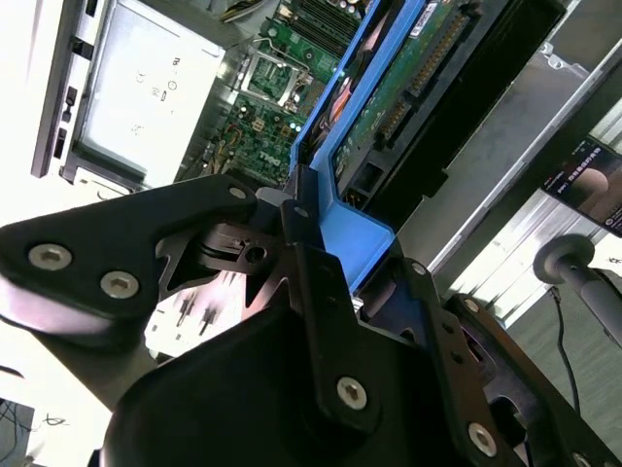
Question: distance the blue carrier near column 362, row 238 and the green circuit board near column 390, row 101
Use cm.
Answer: 4.6 cm.

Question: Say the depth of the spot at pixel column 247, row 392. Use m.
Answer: 0.063 m.

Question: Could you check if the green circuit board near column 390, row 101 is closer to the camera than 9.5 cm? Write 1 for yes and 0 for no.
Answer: 0

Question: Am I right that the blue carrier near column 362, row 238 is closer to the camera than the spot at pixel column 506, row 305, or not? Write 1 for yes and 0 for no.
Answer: 1

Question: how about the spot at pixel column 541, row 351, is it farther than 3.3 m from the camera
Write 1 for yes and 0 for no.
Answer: 0

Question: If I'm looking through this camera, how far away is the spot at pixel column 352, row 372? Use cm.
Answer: 6.8 cm.

